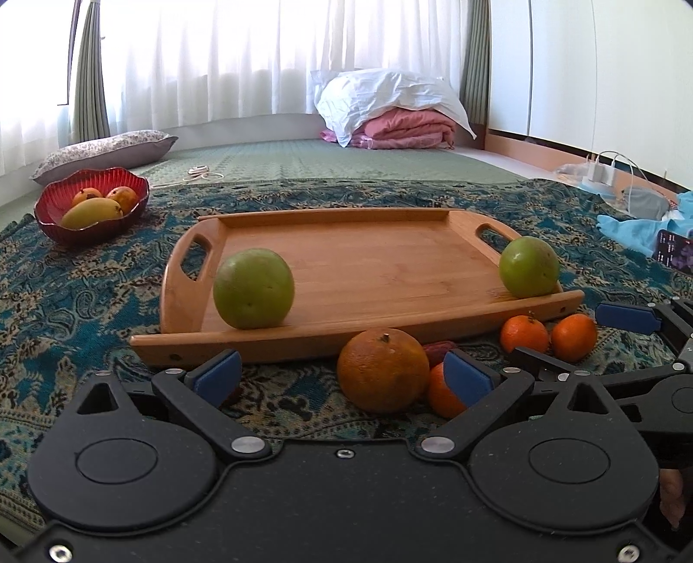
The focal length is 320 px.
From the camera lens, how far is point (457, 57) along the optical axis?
157.4 centimetres

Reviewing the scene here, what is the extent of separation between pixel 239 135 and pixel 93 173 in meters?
1.24

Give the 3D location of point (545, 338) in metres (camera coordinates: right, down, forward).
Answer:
(0.149, 0.048, 0.205)

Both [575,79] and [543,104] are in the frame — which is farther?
[543,104]

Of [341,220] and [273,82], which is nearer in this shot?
[341,220]

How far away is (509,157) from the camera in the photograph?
4.948 feet

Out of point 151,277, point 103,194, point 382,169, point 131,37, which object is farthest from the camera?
point 131,37

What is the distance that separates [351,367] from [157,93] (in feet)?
6.08

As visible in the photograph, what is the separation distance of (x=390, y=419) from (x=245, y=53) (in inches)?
71.18

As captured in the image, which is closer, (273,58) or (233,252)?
(233,252)

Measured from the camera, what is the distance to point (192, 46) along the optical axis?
4.105 feet

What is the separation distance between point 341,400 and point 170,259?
18.8 cm

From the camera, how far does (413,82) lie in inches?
53.72

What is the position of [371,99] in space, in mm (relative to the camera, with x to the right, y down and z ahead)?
(120, -803, 1333)

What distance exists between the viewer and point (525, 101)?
1.26 metres

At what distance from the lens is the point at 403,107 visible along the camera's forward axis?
1370 millimetres

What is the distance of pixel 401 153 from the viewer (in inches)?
51.05

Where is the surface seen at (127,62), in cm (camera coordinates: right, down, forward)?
(-118.6, -115.3, 116.9)

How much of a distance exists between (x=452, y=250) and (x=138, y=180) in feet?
1.79

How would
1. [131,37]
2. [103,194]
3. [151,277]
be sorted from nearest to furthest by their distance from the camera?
[151,277]
[103,194]
[131,37]

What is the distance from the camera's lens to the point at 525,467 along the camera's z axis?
0.158 ft

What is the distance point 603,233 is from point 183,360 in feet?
2.25

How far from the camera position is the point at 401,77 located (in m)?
1.36
